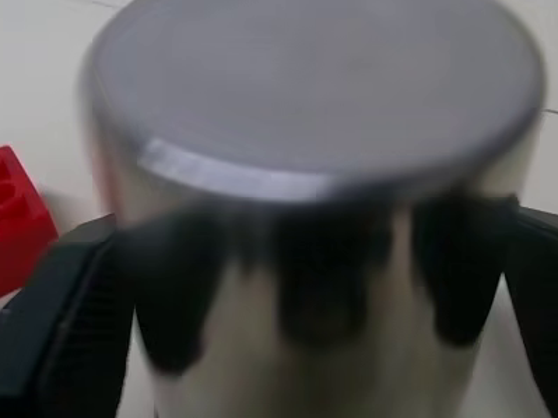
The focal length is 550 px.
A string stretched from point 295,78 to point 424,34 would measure 0.020 m.
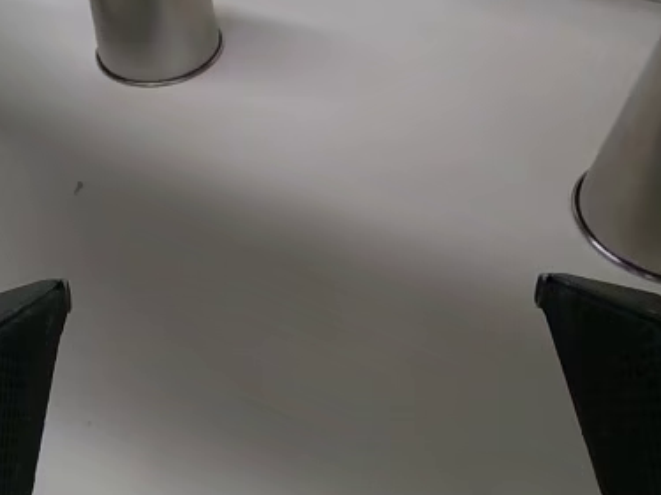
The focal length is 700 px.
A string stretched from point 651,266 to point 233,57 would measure 0.189 m.
